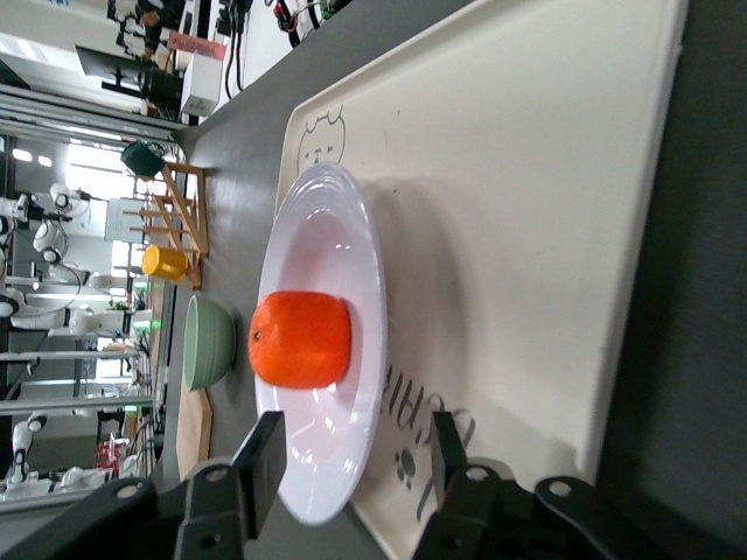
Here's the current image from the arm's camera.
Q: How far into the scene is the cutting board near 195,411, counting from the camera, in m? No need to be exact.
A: 0.81
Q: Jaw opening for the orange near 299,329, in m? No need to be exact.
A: 0.06
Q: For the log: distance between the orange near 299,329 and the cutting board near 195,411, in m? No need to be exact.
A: 0.64
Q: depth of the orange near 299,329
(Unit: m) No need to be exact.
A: 0.28
